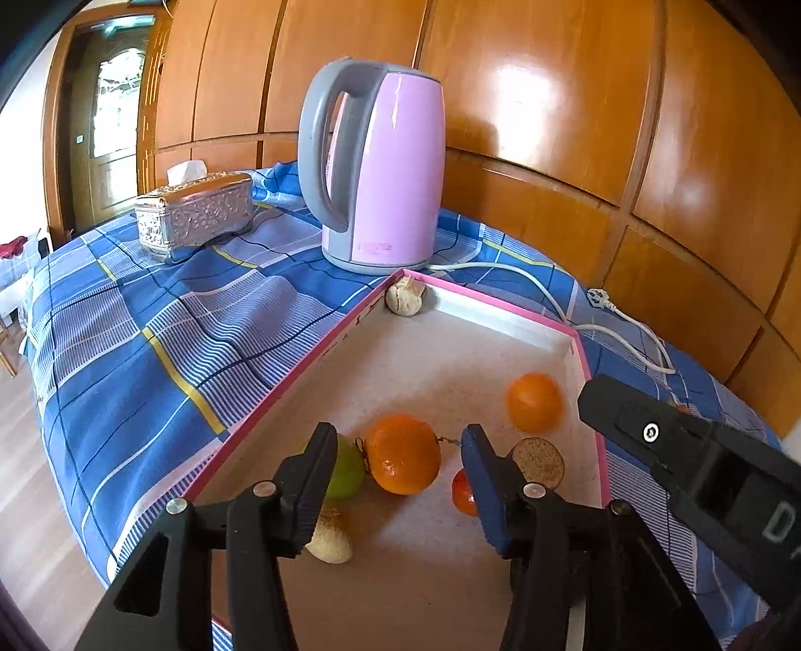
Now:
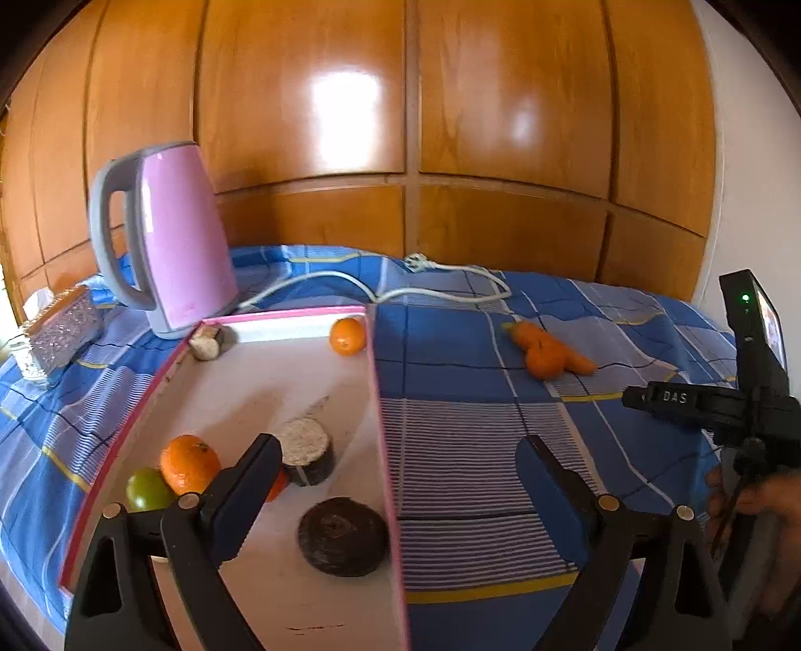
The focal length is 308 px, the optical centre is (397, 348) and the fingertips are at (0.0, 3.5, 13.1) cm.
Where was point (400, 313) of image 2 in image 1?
[596, 351]
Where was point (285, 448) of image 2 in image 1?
[529, 469]
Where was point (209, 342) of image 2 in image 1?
[412, 298]
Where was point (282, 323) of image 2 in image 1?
[492, 310]
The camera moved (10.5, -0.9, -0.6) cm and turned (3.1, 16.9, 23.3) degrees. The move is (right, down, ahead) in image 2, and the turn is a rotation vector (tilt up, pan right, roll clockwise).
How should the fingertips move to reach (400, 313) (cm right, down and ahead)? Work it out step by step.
In image 1: (596, 351)
Lens distortion: too large to triangulate
Depth by eye: about 33.4 cm
Right of the camera = (x - centre x) * depth / focal length = (400 - 397) * 33.4 / 308 = 0.3 cm
Down from the camera = (y - centre y) * depth / focal length = (313 - 348) * 33.4 / 308 = -3.8 cm
From the fingertips = (right, down, depth) - fingertips = (0.3, -3.8, 33.4) - (0.0, 3.5, 13.1) = (0.3, -7.3, 20.3) cm
Between the fingers? no
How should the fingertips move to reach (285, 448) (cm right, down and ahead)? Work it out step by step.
In image 1: (529, 469)
Lens distortion: too large to triangulate
Depth by eye: about 15.6 cm
Right of the camera: about -6.2 cm
Down from the camera: about 5.5 cm
From the fingertips = (right, down, depth) - fingertips = (-6.2, 5.5, 15.6) - (0.0, 3.5, 13.1) = (-6.2, 2.0, 2.5) cm
Between the fingers? no
